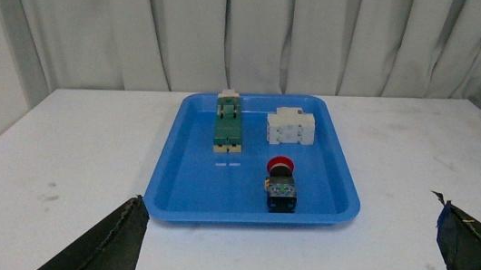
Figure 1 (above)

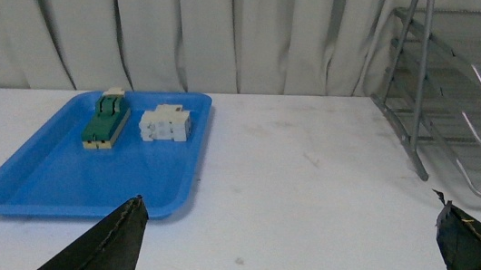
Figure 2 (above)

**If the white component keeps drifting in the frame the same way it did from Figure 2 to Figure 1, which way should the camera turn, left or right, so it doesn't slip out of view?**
right

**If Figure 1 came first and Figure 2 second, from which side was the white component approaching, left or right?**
right

